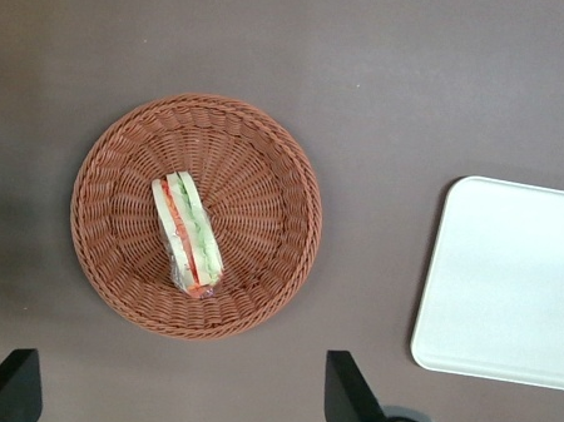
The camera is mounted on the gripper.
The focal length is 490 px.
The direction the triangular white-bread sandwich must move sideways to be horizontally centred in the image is right.
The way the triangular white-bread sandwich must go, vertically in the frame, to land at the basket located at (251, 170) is up.
